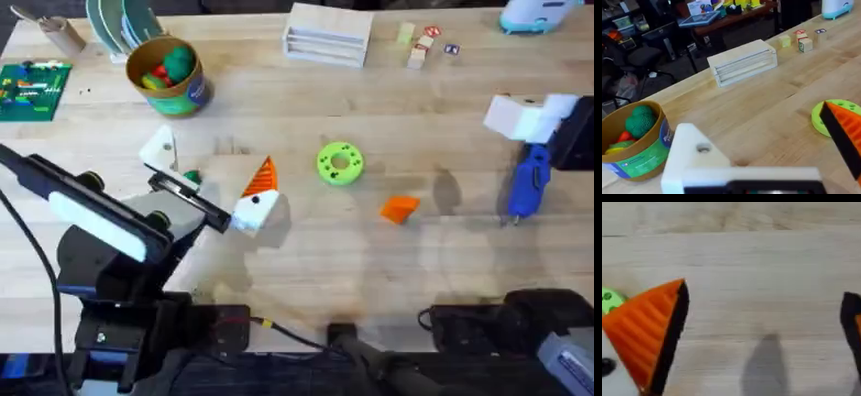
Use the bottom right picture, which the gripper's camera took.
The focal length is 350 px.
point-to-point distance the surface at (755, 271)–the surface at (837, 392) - 164 millimeters
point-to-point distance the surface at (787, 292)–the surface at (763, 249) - 62 millimeters
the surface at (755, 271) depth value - 425 millimeters
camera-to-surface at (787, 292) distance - 411 millimeters
